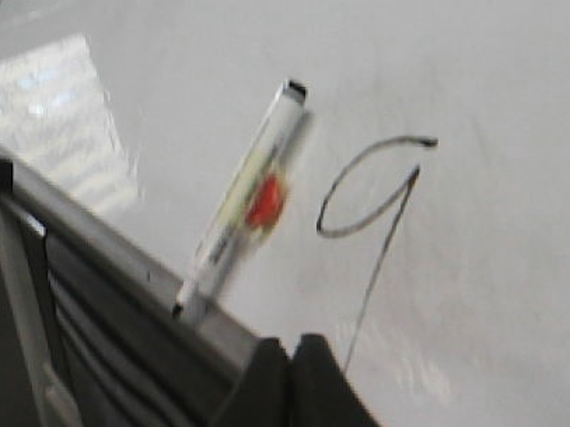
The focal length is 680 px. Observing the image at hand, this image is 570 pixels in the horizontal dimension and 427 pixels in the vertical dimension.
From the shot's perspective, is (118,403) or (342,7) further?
(118,403)

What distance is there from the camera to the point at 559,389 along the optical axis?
9.82 inches

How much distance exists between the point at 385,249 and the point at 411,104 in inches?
2.99

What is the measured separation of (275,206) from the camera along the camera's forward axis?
384 mm

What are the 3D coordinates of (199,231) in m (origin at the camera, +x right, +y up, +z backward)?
(-0.053, -0.011, -0.422)

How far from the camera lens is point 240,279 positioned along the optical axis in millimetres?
383

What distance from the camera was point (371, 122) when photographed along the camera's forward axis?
0.356 m

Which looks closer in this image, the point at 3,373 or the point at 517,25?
the point at 517,25

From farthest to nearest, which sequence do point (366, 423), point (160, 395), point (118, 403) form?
point (118, 403), point (160, 395), point (366, 423)

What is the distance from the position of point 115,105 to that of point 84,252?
0.397 ft

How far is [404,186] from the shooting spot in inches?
12.89

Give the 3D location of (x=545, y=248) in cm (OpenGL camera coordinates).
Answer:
(10.3, -1.4, -27.1)

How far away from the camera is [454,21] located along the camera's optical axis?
1.111 feet

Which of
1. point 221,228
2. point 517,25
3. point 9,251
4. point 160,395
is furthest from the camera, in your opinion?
point 9,251

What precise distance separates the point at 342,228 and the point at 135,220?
7.39 inches

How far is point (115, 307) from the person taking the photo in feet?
1.726

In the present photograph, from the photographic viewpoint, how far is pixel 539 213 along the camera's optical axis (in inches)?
10.91

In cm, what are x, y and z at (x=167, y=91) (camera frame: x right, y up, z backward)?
(-8.7, 9.0, -50.4)

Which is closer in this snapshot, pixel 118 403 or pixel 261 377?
pixel 261 377

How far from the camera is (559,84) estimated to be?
289 mm

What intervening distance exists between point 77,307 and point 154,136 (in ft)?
0.688

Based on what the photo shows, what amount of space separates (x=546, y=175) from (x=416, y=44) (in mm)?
109

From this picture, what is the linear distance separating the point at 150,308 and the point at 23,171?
0.875 feet
